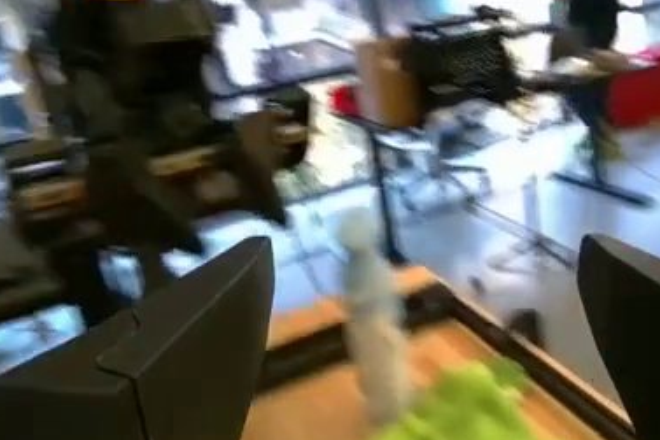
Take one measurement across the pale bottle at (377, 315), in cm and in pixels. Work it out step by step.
Physical size: about 6.2 cm
Edge pixels: (345, 321), (403, 312)
Size in pixels = sqrt((403 - 345)^2 + (321 - 312)^2) = 59 px
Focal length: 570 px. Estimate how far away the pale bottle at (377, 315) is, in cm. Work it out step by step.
Depth = focal length * physical size / size in pixels = 570 * 6.2 / 59 = 59.9 cm
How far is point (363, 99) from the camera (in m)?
2.716
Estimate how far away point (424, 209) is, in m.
3.691
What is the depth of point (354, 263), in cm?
56.9
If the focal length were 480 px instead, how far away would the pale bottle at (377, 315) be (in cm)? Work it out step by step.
Depth = focal length * physical size / size in pixels = 480 * 6.2 / 59 = 50.4 cm
